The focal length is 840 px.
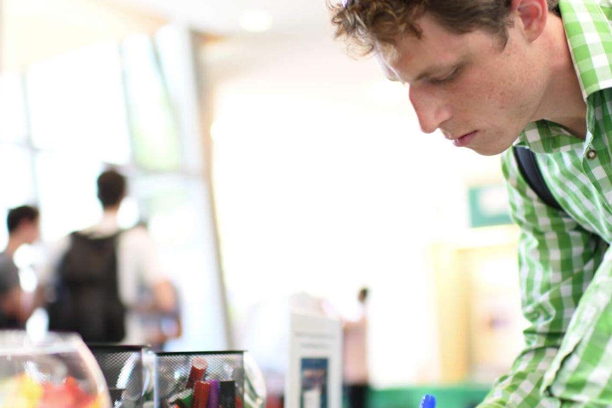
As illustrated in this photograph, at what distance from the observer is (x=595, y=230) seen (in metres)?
1.15

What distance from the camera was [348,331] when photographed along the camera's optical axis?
6482mm

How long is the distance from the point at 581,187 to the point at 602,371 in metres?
0.45

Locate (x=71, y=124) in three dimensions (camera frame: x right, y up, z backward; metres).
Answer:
(-1.82, 0.62, -6.68)

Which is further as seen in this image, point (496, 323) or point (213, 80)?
point (496, 323)

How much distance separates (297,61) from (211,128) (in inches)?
39.3

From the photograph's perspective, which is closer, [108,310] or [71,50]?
[108,310]

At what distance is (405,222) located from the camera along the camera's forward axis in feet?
37.9

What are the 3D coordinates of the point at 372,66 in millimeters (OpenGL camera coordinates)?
(559, 1157, -7055)

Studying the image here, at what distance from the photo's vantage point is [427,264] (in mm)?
11764

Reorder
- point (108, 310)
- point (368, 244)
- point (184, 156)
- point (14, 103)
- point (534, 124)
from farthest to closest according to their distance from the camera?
point (368, 244), point (184, 156), point (14, 103), point (108, 310), point (534, 124)

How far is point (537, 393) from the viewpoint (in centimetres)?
111

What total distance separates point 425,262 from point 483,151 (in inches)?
427

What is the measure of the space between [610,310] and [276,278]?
8203mm

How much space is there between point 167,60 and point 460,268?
244 inches

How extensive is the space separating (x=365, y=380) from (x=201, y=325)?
2.08 metres

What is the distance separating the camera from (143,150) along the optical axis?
726 centimetres

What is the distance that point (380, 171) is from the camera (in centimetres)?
1105

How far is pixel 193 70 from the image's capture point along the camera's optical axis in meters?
7.23

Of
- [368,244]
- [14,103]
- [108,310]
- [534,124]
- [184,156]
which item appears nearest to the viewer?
[534,124]

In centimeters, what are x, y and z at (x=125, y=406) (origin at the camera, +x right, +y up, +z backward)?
(-21, -24, -100)

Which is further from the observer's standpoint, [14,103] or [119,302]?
[14,103]

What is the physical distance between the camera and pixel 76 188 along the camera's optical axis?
21.7 ft
